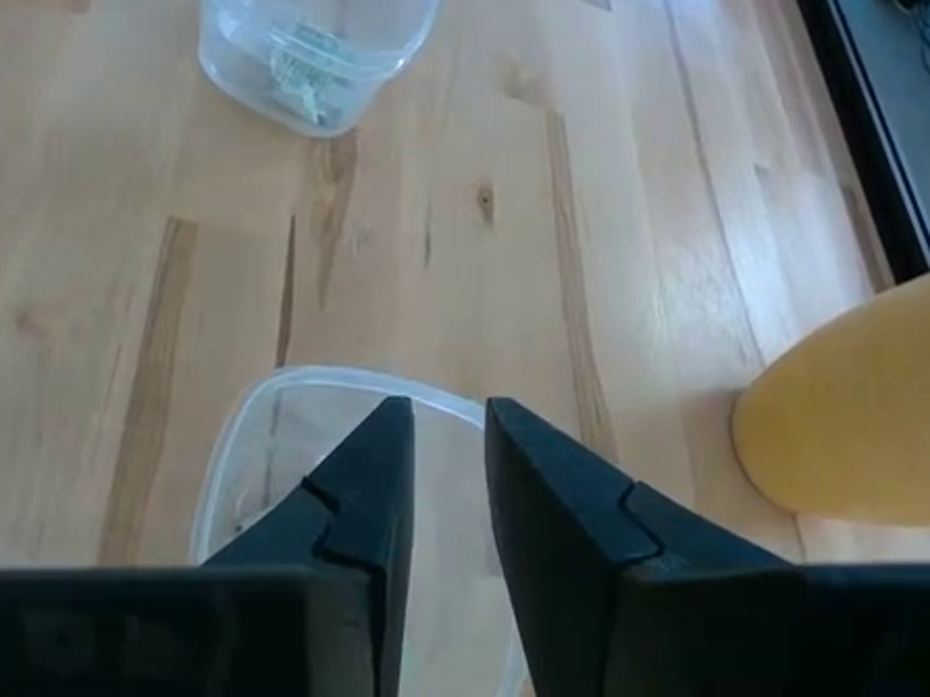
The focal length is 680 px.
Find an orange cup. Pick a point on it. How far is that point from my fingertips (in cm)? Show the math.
Where the fingertips would meet: at (466, 434), depth ≈ 10.9 cm
Orange cup: at (899, 425), depth ≈ 22.0 cm
Forward = object depth - fingertip depth = 22.0 - 10.9 = 11.1 cm
Right of the fingertips ≈ 15.3 cm
Down from the fingertips ≈ 1.7 cm
Total distance = sqrt(forward^2 + right^2 + down^2) = sqrt(11.1^2 + 15.3^2 + 1.7^2) = 19.0 cm
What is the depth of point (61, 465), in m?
0.191
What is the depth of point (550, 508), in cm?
7.9
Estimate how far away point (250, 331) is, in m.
0.230
